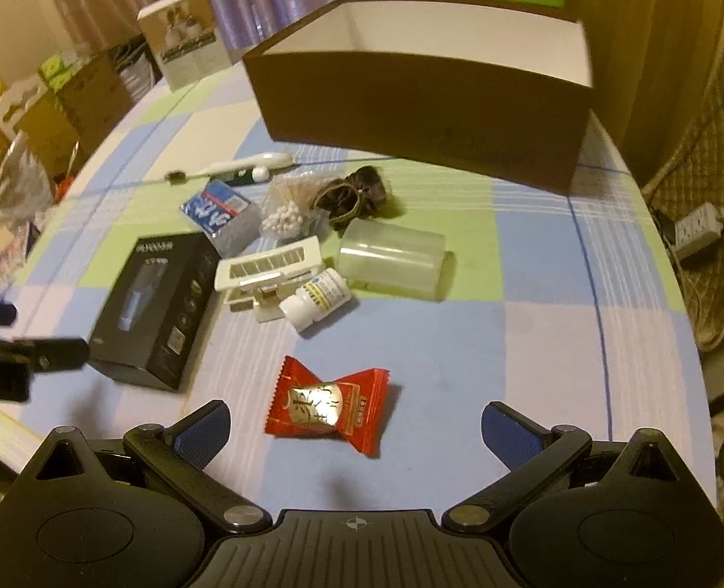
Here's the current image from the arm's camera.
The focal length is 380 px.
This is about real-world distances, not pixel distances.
the point at column 391, row 256 / the point at column 282, row 498 distance ... 17.8 cm
depth at the point at column 252, row 3 ... 56.7 cm
viewer distance to the point at column 282, row 498 ... 20.9 cm
foreground pick, the point at column 638, row 259 vs the point at column 170, row 576 ... the point at column 170, row 576
camera depth of the point at column 667, row 342 ... 22.0 cm
the point at column 391, row 256 camera depth ... 27.1 cm
the point at column 362, row 231 depth from viewpoint ... 28.2 cm
the point at column 170, row 576 distance from the point at column 362, row 231 ... 26.0 cm
